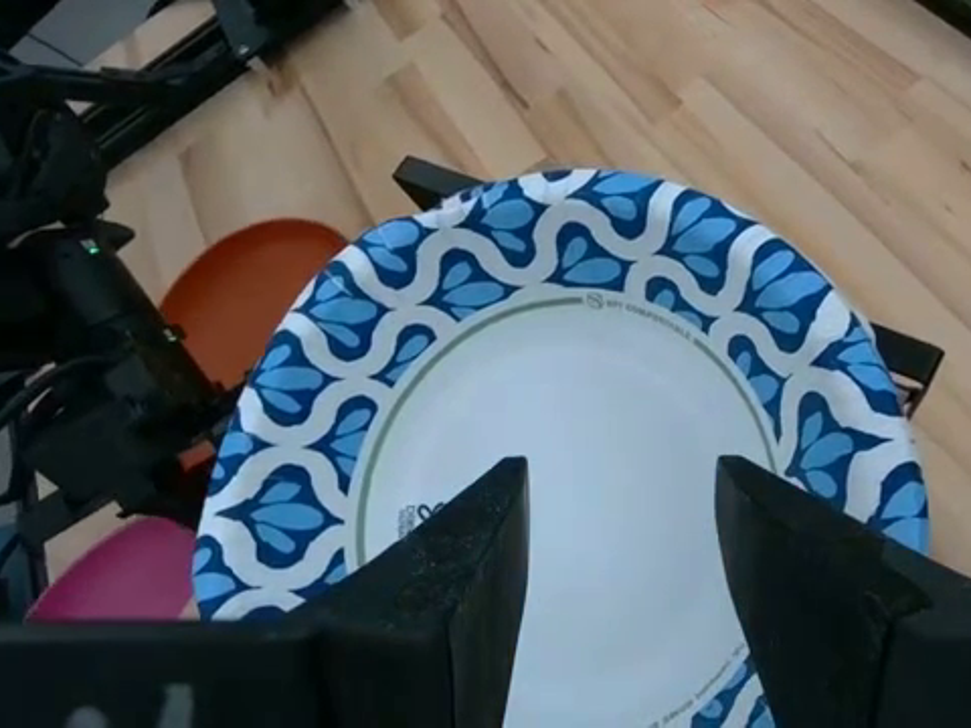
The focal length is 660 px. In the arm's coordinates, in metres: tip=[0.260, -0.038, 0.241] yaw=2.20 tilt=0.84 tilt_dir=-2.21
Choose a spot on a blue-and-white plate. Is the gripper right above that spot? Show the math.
Blue-and-white plate: at (573, 405)
Where the gripper would land: (748, 606)
Offset right in the image ≈ -0.036 m
Offset up in the image ≈ 0.047 m
Image right, in the arm's axes = (cos(yaw), sin(yaw)) = (cos(2.20), sin(2.20)) = (-0.589, 0.808)
Image up, in the arm's axes = (-sin(yaw), cos(yaw)) = (-0.808, -0.589)
Move = offset right · image right + offset up · image up = -0.036 · (-0.589, 0.808) + 0.047 · (-0.808, -0.589) = (-0.017, -0.057) m
New position = tip + move = (0.260, -0.038) + (-0.017, -0.057) = (0.243, -0.095) m
Distance to move = √((-0.017)² + (-0.057)²) = 0.059 m
Lined up (within 0.02 m)? 0.059 ≥ 0.02, so no
